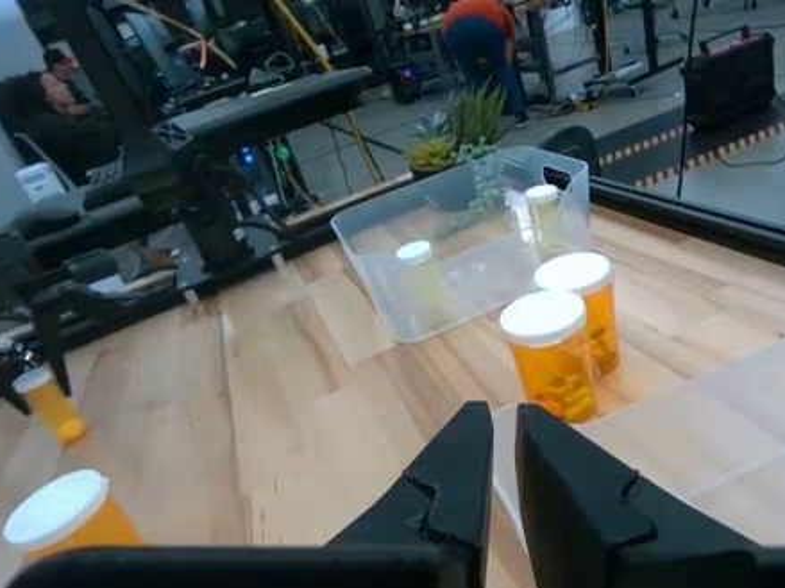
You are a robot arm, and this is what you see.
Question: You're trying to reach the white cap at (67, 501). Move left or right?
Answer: left

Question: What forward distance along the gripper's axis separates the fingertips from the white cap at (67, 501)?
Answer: 13.2cm

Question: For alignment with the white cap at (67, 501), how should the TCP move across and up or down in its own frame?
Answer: left by 19.6cm and down by 12.0cm

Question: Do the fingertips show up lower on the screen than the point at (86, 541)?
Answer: no

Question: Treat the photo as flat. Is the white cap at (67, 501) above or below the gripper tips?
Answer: below

